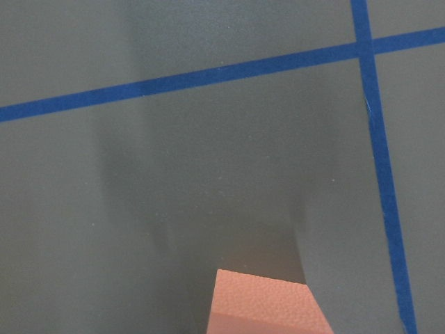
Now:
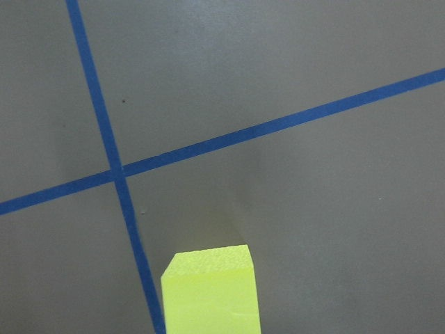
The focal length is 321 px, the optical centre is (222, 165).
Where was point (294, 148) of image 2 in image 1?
[2, 149]
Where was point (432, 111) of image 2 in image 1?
[173, 125]
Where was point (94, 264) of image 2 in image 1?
out of view
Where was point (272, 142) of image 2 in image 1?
out of view
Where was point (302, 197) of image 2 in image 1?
[5, 209]
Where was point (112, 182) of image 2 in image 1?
out of view
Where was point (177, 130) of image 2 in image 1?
out of view
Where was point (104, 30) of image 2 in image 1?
out of view
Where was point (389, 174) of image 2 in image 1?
[110, 195]
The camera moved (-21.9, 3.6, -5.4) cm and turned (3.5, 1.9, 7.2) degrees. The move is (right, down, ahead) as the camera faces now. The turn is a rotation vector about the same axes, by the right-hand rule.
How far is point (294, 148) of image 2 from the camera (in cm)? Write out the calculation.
Match in image 1: (2, 149)
Lens distortion: small
Corrected for the turn = (2, 149) rotated by (-3.5, -1.9, -7.2) degrees = (-13, 197)
Shift in x = -13 - 294 = -307 px
Pixels from centre = -13 - 222 = -235 px
Depth = (focal length × move right - pixels from centre × move ahead) / shift = (321 × (-21.9) - (-235) × (-5.4)) / (-307) = (-7029.9 - 1269) / (-307) = -8298.9 / (-307) = 27.0 cm
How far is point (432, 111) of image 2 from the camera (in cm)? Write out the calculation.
Match in image 1: (173, 125)
Lens distortion: small
Corrected for the turn = (173, 125) rotated by (-3.5, -1.9, -7.2) degrees = (159, 152)
Shift in x = 159 - 432 = -273 px
Pixels from centre = 159 - 222 = -63 px
Depth = (focal length × move right - pixels from centre × move ahead) / shift = (321 × (-21.9) - (-63) × (-5.4)) / (-273) = (-7029.9 - 340.2) / (-273) = -7370.1 / (-273) = 27.0 cm
